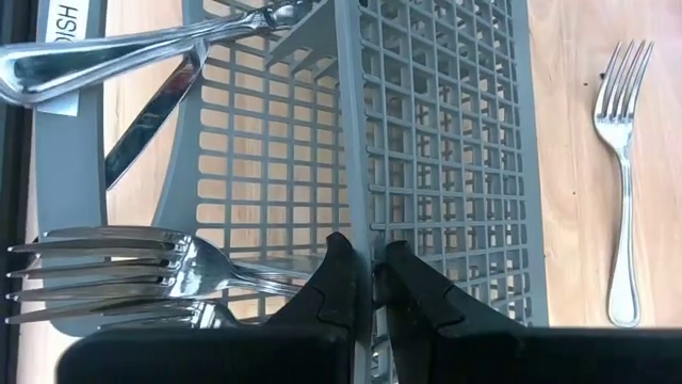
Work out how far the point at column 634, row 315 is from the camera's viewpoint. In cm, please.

Looks like 22.9 cm.

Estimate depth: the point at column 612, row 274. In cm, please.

The point at column 612, row 274 sits about 23.3 cm away.

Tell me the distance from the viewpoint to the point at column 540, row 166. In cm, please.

That's 24.5 cm.

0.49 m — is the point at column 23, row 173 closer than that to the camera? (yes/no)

yes

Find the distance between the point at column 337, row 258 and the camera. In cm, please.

I'd say 8.8 cm.

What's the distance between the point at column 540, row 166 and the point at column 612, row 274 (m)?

That's roughly 0.087 m.

